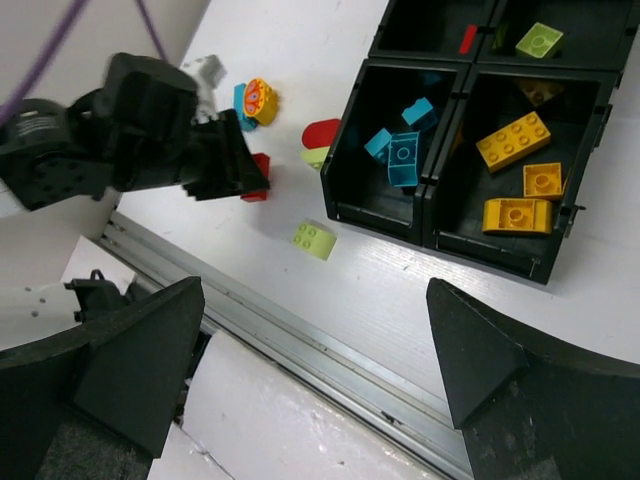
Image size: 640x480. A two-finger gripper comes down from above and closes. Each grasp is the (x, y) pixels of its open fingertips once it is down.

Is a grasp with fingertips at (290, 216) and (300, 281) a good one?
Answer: No

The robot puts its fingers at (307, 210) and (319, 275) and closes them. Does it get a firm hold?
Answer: Yes

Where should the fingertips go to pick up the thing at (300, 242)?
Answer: [[304, 259], [322, 221]]

